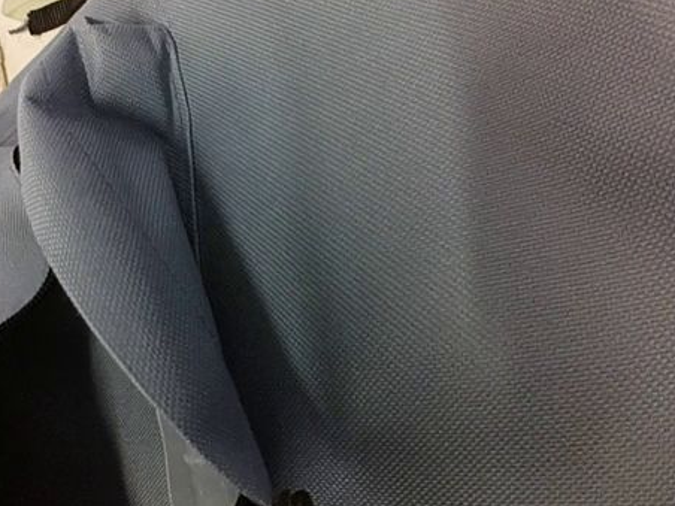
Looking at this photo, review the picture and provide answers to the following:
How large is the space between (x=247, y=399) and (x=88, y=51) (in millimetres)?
100

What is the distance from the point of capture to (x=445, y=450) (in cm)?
9.5

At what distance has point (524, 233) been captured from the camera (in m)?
0.094

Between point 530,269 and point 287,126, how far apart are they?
63mm

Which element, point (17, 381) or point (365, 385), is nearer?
point (365, 385)

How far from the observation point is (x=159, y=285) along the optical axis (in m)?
0.107

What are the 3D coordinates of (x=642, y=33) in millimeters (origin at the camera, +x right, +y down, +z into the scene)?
(62, -43, 85)

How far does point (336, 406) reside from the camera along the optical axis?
4.22 inches

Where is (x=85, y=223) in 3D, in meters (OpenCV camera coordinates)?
(-0.054, -0.006, 0.102)

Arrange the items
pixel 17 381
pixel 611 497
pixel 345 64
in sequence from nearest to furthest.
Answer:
1. pixel 611 497
2. pixel 345 64
3. pixel 17 381

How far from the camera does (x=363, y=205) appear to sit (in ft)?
0.354

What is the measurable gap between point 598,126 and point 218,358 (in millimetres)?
94

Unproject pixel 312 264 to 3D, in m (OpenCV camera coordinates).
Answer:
(-0.005, 0.003, 0.113)

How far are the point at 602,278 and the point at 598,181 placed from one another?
18 millimetres

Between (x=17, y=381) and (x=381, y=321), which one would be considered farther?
(x=17, y=381)

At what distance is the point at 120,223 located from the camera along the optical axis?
0.350ft

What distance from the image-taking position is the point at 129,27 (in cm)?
12.7

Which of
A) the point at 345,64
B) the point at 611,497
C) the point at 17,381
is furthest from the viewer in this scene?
the point at 17,381

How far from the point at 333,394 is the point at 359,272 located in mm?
27

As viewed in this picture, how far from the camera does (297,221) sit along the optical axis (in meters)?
0.115

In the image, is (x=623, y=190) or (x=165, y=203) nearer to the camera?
(x=623, y=190)

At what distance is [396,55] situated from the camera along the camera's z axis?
0.106m

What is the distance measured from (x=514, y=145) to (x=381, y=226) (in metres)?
0.032
